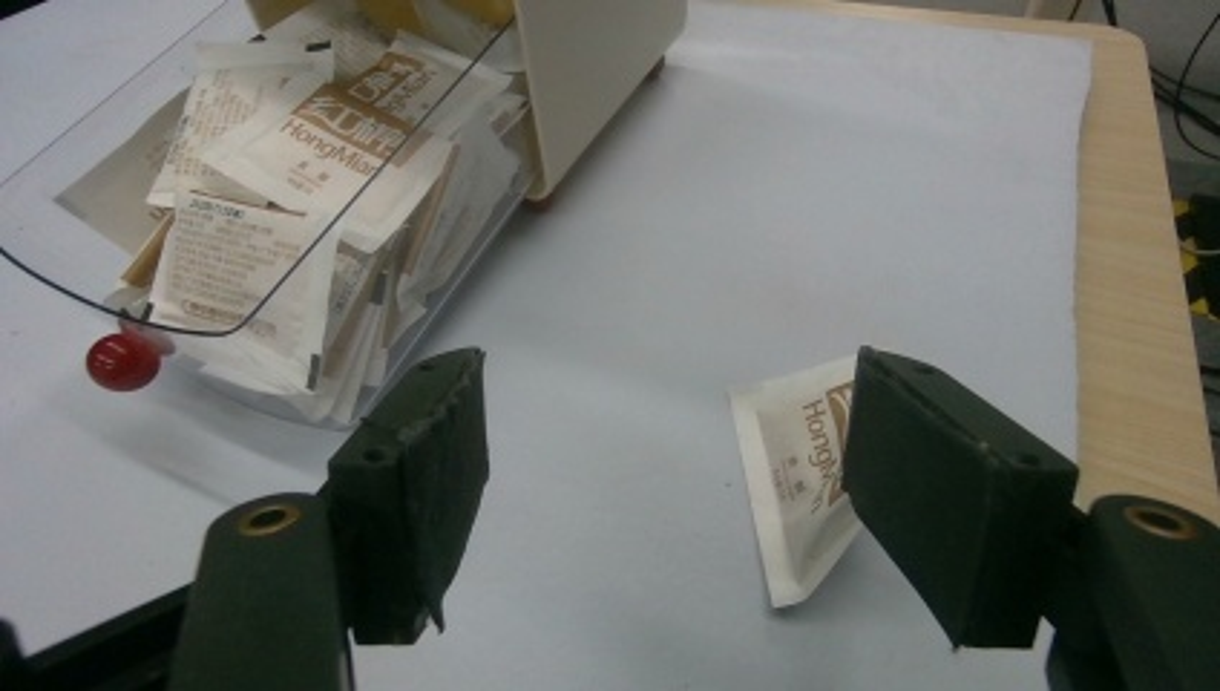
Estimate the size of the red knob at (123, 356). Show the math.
Physical span ≈ 1.7 cm
Endpoints: (123, 332), (123, 390)
Apparent span = 390 - 332 = 58 px
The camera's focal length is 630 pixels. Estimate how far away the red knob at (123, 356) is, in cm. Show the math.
Distance = focal length × physical span / apparent span = 630 × 1.7 / 58 = 18.5 cm
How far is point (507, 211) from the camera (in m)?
0.229
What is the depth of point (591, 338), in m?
0.217
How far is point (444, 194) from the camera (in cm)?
19.4
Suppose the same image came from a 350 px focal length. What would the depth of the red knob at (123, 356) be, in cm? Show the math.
Distance = focal length × physical span / apparent span = 350 × 1.7 / 58 = 10.3 cm
